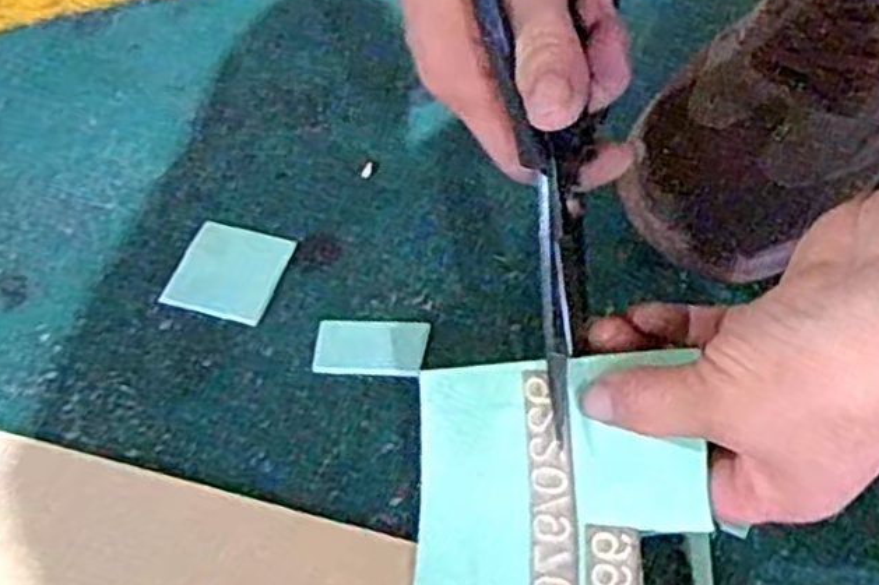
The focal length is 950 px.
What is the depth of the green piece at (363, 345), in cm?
38.4
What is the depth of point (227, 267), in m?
0.41
